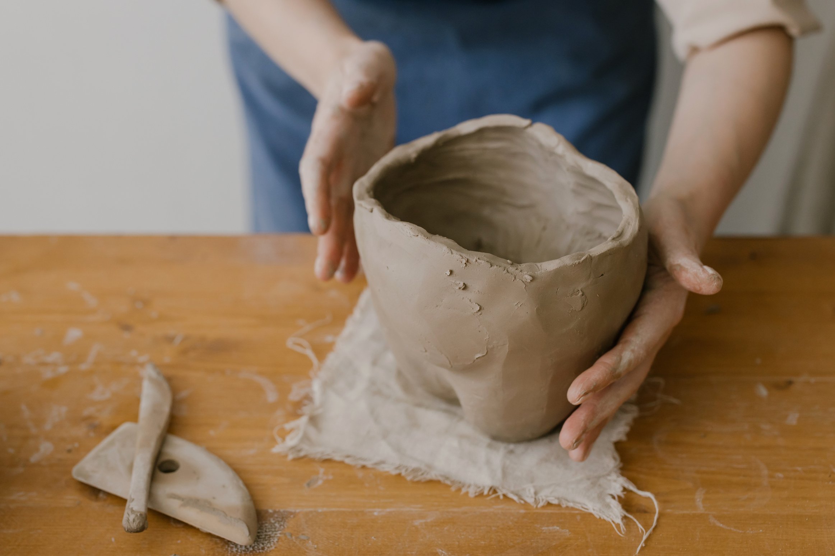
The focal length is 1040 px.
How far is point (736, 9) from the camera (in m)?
0.789
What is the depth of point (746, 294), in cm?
80.9
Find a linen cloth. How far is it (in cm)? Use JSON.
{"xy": [440, 433], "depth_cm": 69.3}
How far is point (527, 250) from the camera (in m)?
0.757
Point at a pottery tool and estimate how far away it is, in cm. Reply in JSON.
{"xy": [171, 475], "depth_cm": 65.2}
